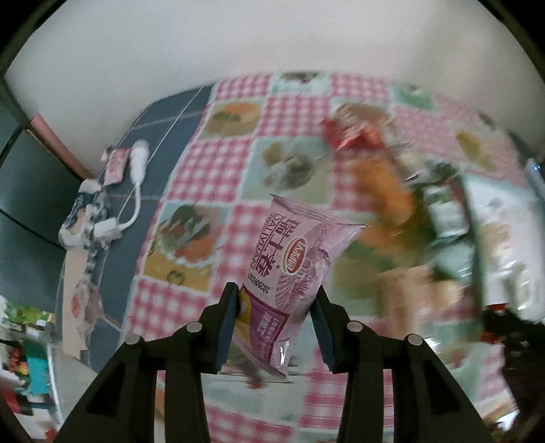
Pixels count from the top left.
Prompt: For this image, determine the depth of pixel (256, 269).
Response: 10.8 centimetres

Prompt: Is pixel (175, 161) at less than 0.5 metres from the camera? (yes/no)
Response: Yes

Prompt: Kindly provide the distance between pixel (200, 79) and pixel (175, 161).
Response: 30.0 centimetres

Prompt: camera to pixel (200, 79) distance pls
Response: 42.4 centimetres

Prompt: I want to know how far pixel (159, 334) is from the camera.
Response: 21.1 centimetres

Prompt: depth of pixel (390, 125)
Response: 27.6 centimetres

